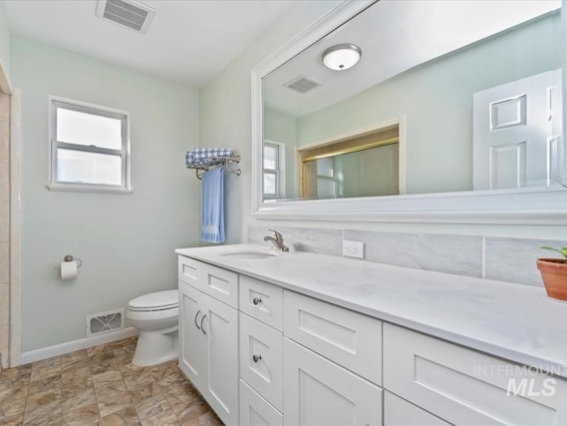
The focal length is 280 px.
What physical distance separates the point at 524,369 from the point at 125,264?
2610 millimetres

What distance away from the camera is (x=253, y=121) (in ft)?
6.65

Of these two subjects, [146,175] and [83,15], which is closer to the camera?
[83,15]

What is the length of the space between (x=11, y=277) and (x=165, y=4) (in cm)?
210

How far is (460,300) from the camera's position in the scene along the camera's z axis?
0.74 metres

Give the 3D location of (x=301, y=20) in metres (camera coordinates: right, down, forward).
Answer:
(0.11, -1.17, 1.69)

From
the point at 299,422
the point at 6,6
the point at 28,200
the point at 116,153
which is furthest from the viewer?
the point at 116,153

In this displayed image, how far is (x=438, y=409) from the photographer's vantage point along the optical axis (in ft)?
1.92

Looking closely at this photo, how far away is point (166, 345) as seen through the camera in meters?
2.05

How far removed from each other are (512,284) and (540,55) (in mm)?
729

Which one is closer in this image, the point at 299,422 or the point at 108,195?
the point at 299,422

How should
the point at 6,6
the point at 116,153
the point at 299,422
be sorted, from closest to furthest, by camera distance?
the point at 299,422 < the point at 6,6 < the point at 116,153

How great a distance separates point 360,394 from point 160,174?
246cm

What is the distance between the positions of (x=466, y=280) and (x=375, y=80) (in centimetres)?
96

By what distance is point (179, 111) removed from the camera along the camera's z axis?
2.71m

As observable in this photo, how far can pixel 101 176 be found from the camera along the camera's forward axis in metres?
2.33

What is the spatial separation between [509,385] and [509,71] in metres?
0.96

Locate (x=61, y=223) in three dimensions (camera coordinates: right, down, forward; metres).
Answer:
(-1.72, 0.08, 2.09)

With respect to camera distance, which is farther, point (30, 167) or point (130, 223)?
point (130, 223)

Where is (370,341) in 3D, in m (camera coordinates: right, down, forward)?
(0.22, 0.32, 0.70)

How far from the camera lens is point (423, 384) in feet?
2.01

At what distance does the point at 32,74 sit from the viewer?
6.52ft

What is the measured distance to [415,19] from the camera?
3.91 feet
